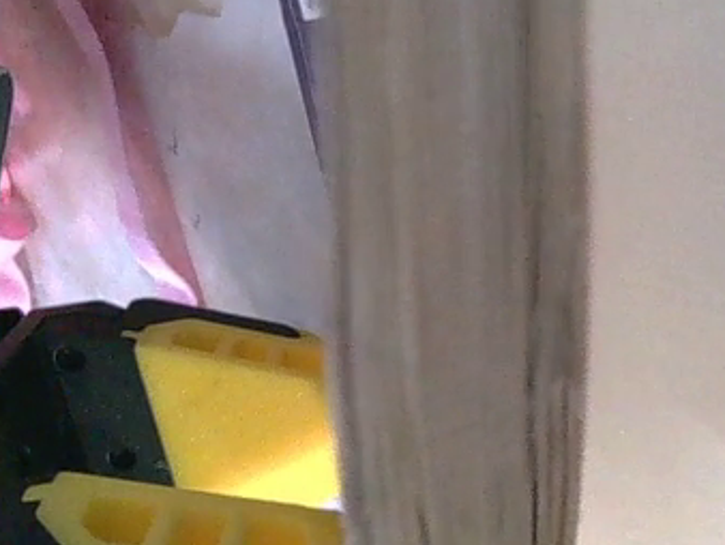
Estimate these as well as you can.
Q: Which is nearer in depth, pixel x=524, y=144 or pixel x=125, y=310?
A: pixel x=524, y=144
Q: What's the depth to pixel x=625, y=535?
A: 147 millimetres
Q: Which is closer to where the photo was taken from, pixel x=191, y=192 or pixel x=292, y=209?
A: pixel x=292, y=209
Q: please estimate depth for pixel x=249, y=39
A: 185 millimetres
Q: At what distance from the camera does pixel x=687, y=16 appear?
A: 101 millimetres
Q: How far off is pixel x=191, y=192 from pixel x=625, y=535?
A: 146 millimetres
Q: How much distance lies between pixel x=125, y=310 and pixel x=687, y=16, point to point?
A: 141 millimetres
